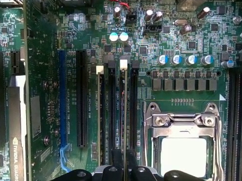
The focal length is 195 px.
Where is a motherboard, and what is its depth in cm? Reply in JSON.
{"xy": [187, 44], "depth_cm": 18.2}
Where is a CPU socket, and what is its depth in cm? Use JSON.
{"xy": [182, 143], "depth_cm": 18.1}
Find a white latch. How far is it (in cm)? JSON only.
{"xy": [123, 64], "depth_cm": 16.5}
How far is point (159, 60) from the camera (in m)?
0.177
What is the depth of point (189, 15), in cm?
18.0
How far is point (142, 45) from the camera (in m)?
0.183
